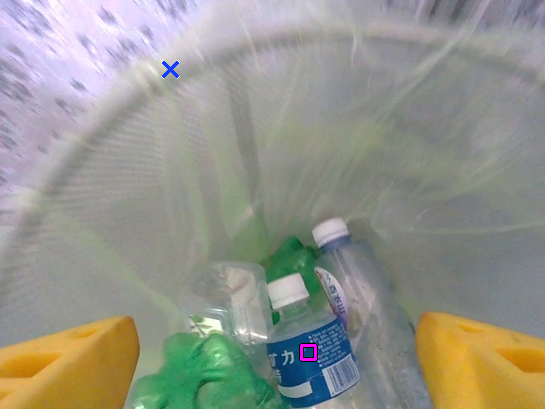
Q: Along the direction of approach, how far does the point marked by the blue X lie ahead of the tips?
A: Around 8 cm forward.
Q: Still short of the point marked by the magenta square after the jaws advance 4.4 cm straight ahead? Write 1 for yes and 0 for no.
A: 1
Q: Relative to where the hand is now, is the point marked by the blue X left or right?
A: left
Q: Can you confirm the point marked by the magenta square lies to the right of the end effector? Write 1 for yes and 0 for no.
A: 1
